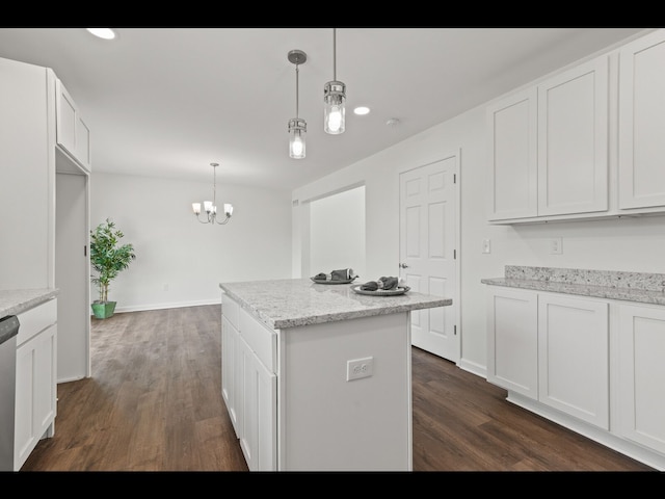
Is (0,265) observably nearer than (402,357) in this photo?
No

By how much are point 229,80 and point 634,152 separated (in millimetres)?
2590

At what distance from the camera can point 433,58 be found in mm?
2127

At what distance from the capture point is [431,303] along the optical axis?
1.44 metres

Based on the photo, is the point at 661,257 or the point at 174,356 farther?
the point at 174,356

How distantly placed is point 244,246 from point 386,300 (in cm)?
564

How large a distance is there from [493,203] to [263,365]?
2086 mm

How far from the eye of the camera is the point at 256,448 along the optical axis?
1.41 meters

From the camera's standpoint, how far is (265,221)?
22.7ft

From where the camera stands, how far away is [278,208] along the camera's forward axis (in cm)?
707

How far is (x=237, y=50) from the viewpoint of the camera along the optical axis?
80.5 inches

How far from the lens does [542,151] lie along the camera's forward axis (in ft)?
7.03

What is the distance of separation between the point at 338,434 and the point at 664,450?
161 centimetres

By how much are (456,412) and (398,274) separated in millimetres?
1860

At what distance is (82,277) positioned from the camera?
2.77m

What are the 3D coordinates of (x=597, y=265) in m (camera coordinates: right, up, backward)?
(1.74, -0.11, -2.12)

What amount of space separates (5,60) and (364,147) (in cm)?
313

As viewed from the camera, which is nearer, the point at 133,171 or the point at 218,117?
the point at 218,117

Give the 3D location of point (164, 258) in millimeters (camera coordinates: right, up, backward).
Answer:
(-3075, -162, -5926)

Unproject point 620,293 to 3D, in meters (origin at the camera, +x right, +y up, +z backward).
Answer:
(1.56, -0.24, -1.75)

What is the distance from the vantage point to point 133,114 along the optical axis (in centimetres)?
303

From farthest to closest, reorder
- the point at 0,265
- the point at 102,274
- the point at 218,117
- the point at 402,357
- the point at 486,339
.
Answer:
the point at 102,274, the point at 218,117, the point at 486,339, the point at 0,265, the point at 402,357

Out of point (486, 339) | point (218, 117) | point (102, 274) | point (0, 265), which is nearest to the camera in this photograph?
point (0, 265)
